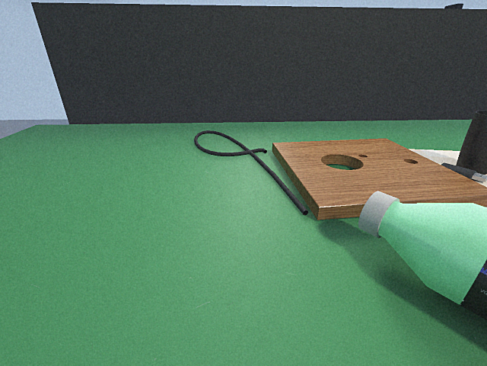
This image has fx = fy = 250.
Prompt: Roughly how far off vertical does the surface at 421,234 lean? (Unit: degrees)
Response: 26

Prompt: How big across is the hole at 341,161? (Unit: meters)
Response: 0.05

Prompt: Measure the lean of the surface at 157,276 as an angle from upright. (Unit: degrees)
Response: 90

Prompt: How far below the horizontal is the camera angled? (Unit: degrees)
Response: 27

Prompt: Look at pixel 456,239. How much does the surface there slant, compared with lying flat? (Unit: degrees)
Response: 50

